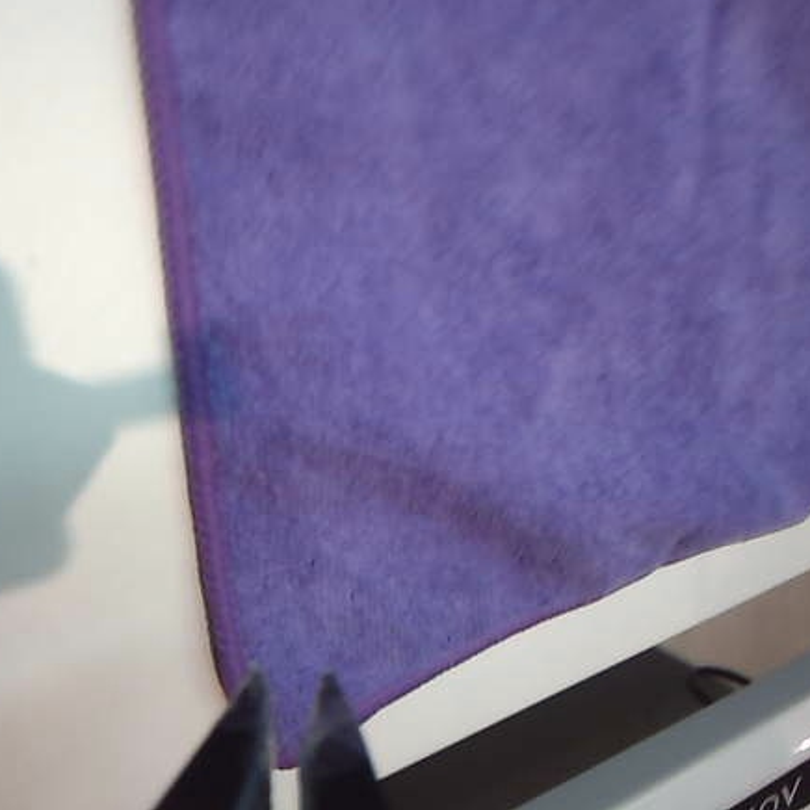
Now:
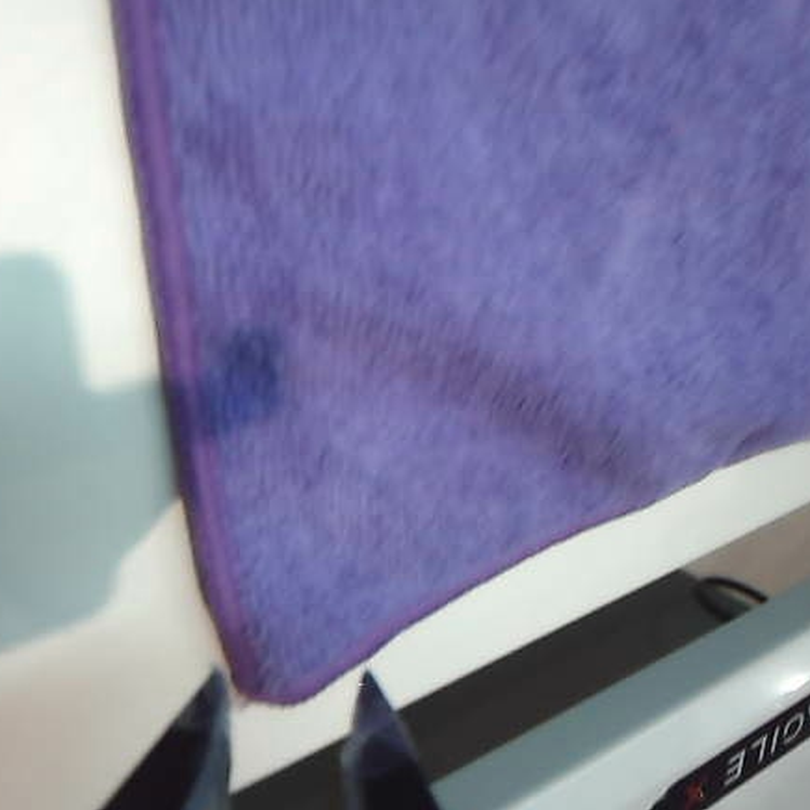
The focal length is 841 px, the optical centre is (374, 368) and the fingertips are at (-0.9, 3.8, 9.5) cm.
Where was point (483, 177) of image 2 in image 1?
[435, 343]
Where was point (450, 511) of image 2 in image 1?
[421, 605]
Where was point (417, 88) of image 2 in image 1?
[381, 282]
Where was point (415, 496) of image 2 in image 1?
[391, 592]
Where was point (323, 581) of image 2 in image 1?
[315, 663]
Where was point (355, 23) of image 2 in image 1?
[333, 245]
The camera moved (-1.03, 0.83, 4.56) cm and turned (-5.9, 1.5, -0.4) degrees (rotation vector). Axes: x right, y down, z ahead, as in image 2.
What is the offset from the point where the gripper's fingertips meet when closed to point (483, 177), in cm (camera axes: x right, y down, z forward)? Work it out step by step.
In image 1: (435, 343)
Lens distortion: small
Corrected for the turn = (435, 343) rotated by (5.9, -1.5, 0.4) degrees = (414, 256)
Shift in y = 256 − 177 = 79 px
Pixels from centre = 256 − 368 = -112 px
Depth = (focal length × move down − pixels from centre × move ahead) / shift = (841 × 0.83 − (-112) × 4.56) / 79 = (698.03 − (-510.72)) / 79 = 1208.75 / 79 = 15.3 cm
Right of the camera = (x − centre x) × depth / focal length = (483 − 374) × 15.3 / 841 = 2.0 cm
Down from the camera = (y − centre y) × depth / focal length = (177 − 368) × 15.3 / 841 = -3.5 cm
From the fingertips = (right, down, depth) − fingertips = (2.0, -3.5, 15.3) − (-0.9, 3.8, 9.5) = (2.9, -7.3, 5.8) cm
Would the fingertips close on that exact spot? no
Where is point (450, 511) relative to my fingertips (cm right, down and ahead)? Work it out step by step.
In image 1: (421, 605)
Lens distortion: small
Corrected for the turn = (421, 605) rotated by (5.9, -1.5, 0.4) degrees = (397, 514)
Shift in x = 397 − 450 = -53 px
Pixels from centre = 397 − 374 = 23 px
Depth = (focal length × move right − pixels from centre × move ahead) / shift = (841 × (-1.03) − 23 × 4.56) / (-53) = (-866.23 − 104.88) / (-53) = -971.11 / (-53) = 18.3 cm
Right of the camera = (x − centre x) × depth / focal length = (450 − 374) × 18.3 / 841 = 1.7 cm
Down from the camera = (y − centre y) × depth / focal length = (511 − 368) × 18.3 / 841 = 3.1 cm
From the fingertips = (right, down, depth) − fingertips = (1.7, 3.1, 18.3) − (-0.9, 3.8, 9.5) = (2.6, -0.7, 8.8) cm
Would the fingertips close on that exact spot? no
